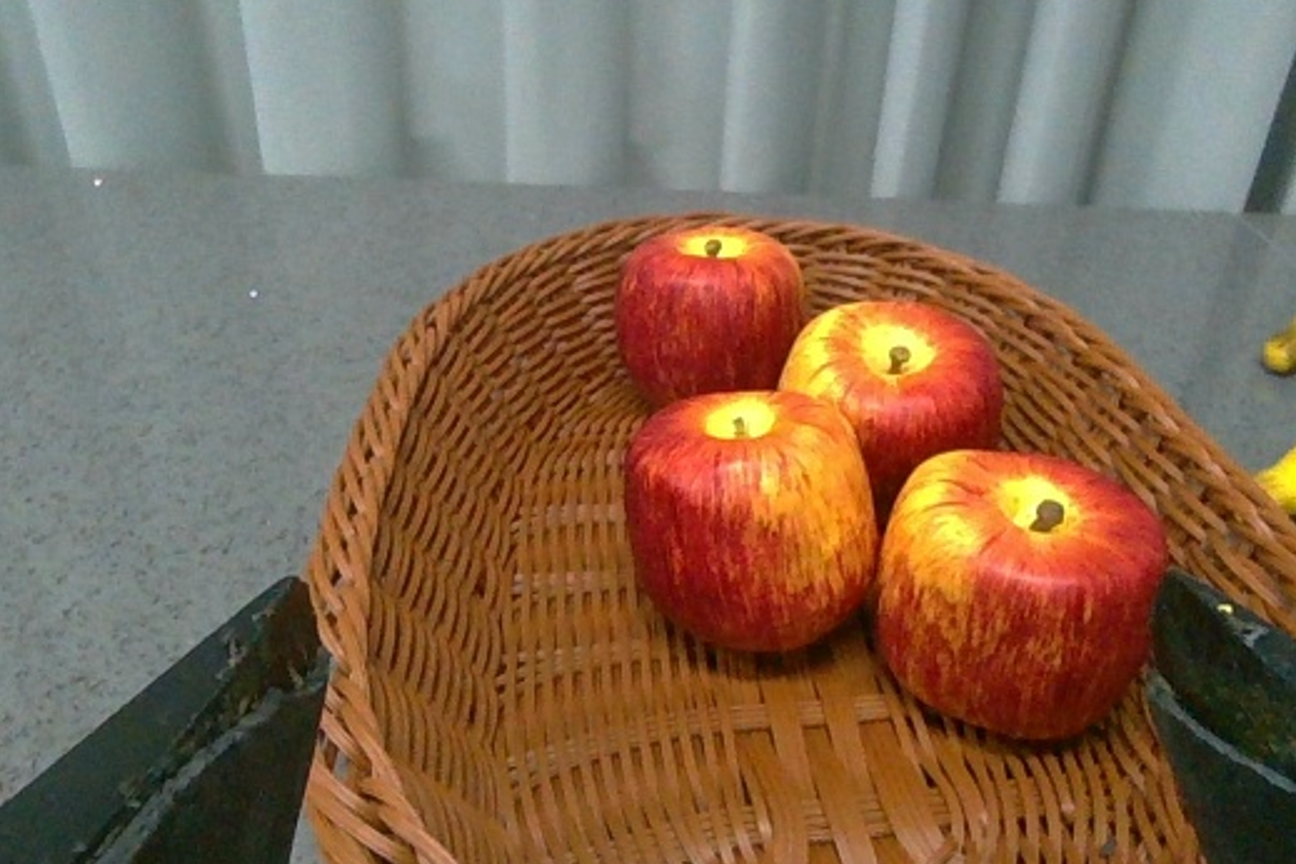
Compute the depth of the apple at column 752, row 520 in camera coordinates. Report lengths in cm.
24.8

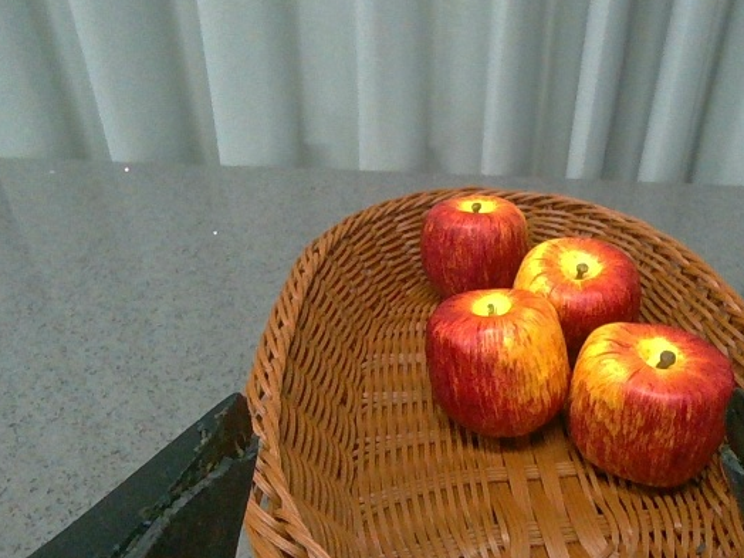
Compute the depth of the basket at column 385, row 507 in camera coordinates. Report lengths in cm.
24.3

